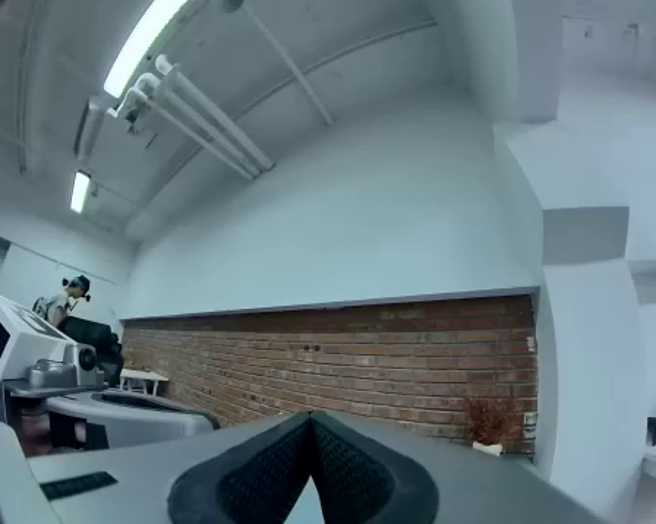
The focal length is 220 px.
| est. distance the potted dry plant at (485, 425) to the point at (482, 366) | 28 cm. |
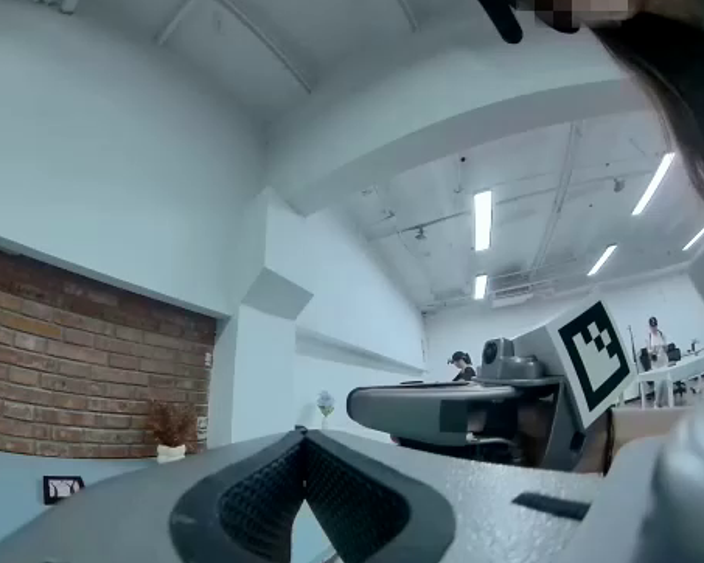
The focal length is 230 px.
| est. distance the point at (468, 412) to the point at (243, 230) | 133 cm. |
